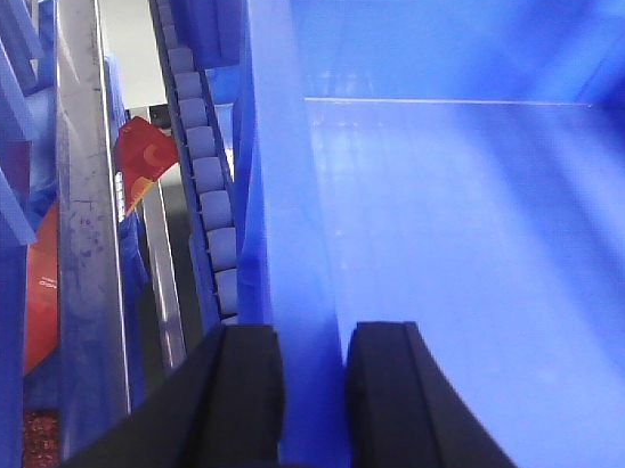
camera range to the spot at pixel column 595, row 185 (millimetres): 386
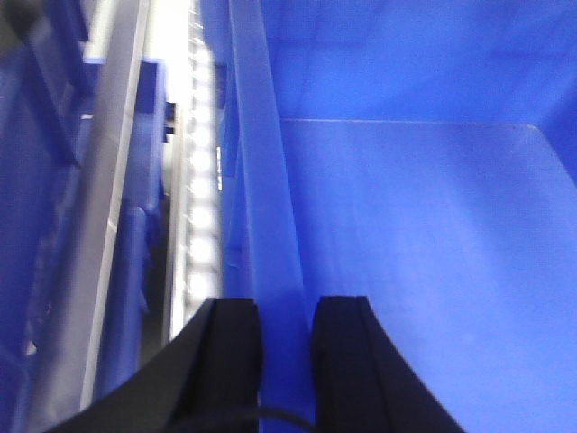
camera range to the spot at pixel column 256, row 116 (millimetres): 159
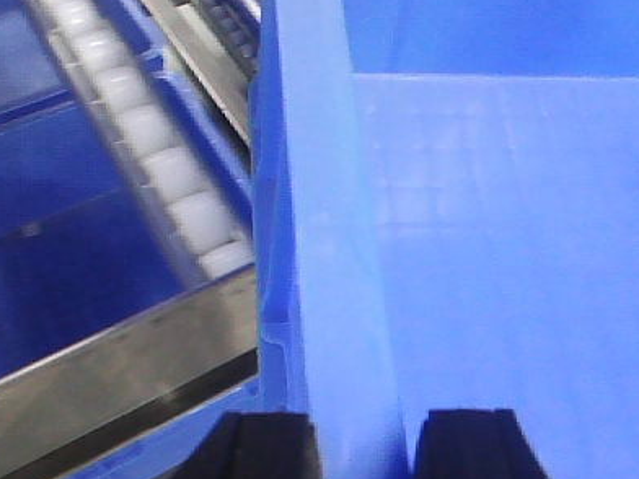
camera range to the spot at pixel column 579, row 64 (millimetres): 359
